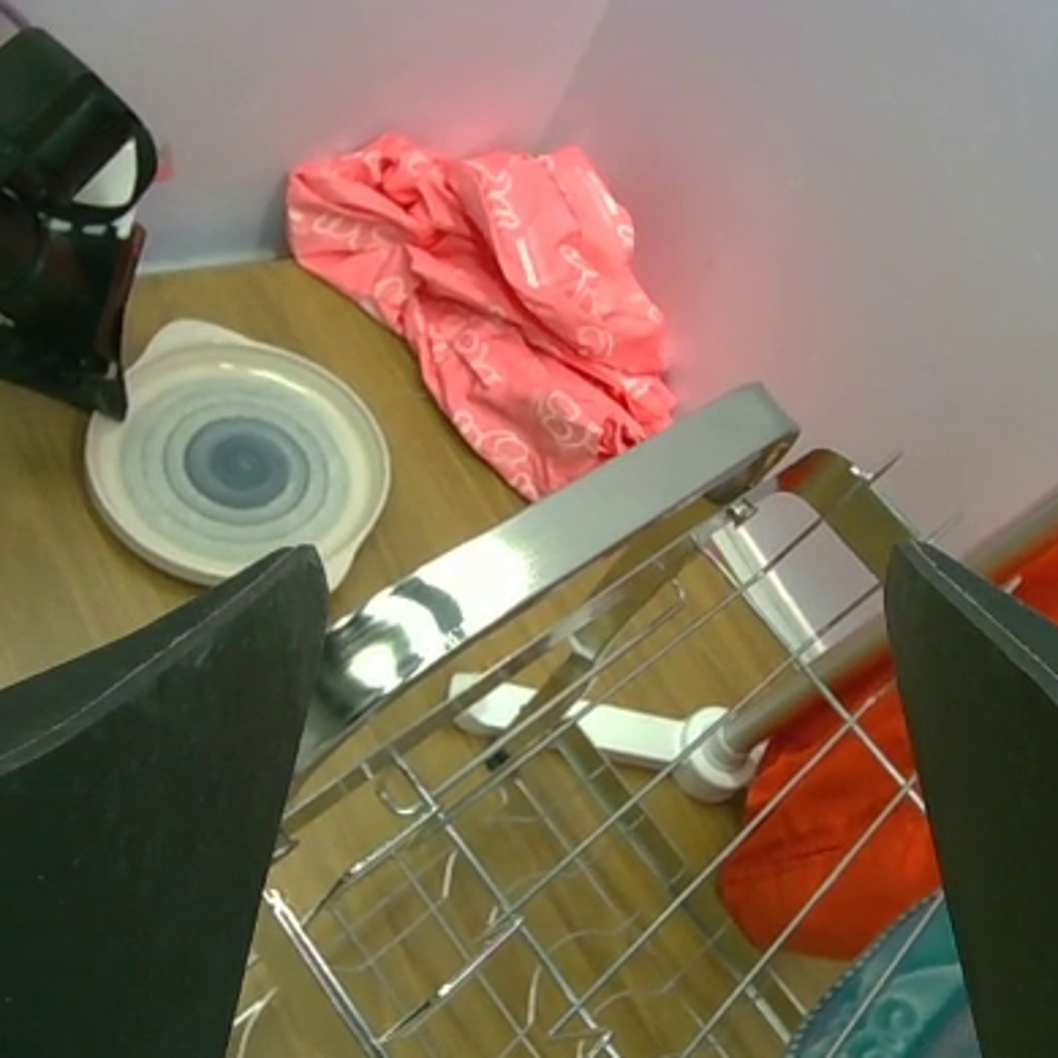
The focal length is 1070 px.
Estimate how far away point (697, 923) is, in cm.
65.4
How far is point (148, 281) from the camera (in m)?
0.759
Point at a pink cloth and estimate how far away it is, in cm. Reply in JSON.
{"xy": [493, 257], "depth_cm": 80.2}
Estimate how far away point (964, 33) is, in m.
0.651
